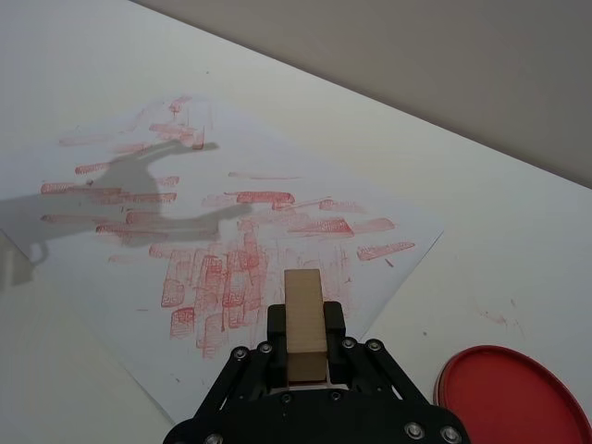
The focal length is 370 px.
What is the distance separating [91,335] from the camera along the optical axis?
0.617 feet

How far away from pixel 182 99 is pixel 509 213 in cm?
31.4

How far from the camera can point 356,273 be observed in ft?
0.748

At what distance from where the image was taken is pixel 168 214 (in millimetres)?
251

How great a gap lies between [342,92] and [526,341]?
298mm

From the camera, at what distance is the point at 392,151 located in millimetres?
331

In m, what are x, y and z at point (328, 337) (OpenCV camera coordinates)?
(0.014, 0.048, 0.153)

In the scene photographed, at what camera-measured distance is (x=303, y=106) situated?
1.219 feet

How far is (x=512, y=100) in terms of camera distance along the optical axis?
314 mm

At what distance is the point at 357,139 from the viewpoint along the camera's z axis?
339 mm

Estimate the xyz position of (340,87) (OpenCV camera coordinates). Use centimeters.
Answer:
(5.3, -15.3, 41.1)

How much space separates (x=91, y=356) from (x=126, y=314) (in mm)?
26

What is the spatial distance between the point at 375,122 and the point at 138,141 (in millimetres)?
223

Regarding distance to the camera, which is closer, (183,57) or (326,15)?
(326,15)

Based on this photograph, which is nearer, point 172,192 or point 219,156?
point 172,192

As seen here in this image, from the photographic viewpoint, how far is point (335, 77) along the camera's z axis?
16.45 inches

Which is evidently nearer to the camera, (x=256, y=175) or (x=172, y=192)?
(x=172, y=192)

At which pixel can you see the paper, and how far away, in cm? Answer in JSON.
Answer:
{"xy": [176, 203], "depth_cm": 25.9}

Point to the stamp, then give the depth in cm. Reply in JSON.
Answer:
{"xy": [303, 319], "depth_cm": 15.8}
